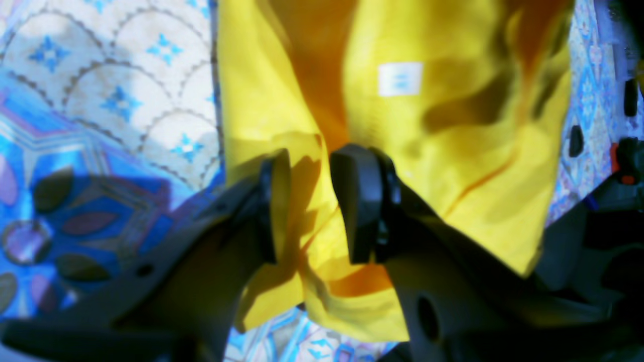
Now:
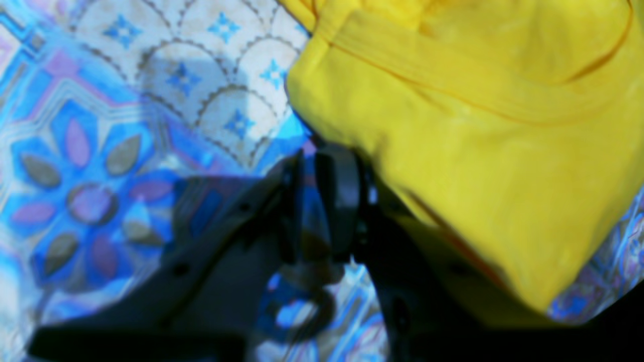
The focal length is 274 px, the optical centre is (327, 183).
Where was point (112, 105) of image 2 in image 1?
[37, 135]
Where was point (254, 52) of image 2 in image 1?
[200, 76]
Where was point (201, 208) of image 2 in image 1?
[150, 236]
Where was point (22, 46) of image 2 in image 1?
out of view
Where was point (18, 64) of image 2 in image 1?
out of view
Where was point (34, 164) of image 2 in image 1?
out of view
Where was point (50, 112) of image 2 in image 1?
out of view
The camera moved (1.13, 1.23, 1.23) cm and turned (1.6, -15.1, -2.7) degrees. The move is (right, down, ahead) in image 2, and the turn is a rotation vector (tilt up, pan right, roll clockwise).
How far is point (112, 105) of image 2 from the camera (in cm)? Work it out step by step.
Same point in image 1: (37, 135)
Lens distortion: too large to triangulate
Depth ~ 11.0 cm
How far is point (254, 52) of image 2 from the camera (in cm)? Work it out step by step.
Same point in image 1: (200, 76)
Lens distortion: small
Corrected for the turn = (200, 76) rotated by (-1.6, 15.1, 2.7) degrees = (285, 89)
Disparity in y = 89 - 52 = 37 px
Pixels from centre = 89 - 183 = -94 px
Depth = (focal length * move down - pixels from centre * move ahead) / disparity = (274 * 1.23 - (-94) * 1.23) / 37 = (337.02 - (-115.62)) / 37 = 452.64 / 37 = 12.2 cm
